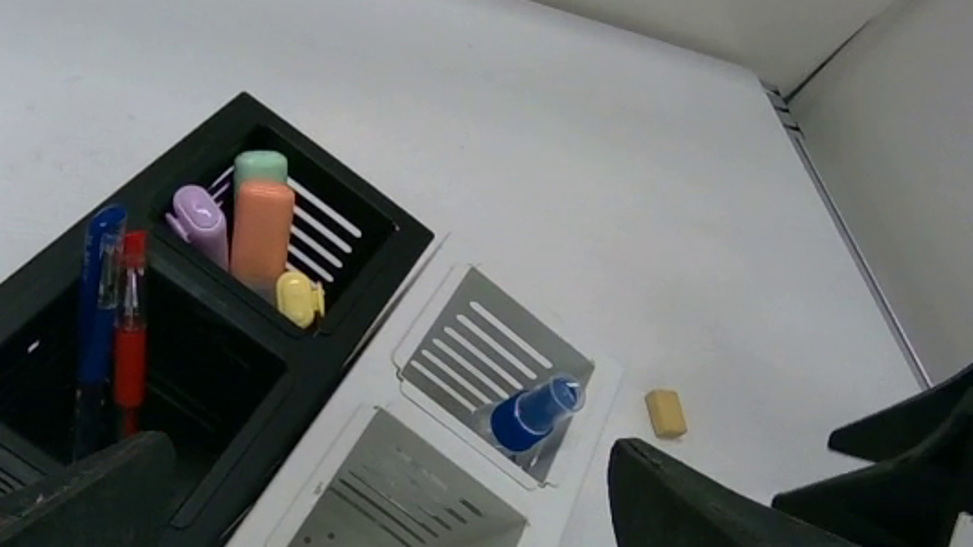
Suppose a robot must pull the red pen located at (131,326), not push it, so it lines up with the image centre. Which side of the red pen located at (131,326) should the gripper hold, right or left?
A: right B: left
A

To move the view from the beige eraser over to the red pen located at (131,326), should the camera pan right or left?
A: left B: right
A

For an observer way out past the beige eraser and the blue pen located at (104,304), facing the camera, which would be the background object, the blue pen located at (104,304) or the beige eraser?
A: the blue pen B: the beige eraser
A

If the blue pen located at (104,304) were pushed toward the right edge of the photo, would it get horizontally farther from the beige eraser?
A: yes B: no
B

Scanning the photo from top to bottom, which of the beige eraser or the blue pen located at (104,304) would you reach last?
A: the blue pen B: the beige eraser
B

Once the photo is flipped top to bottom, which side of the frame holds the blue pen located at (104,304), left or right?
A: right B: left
B

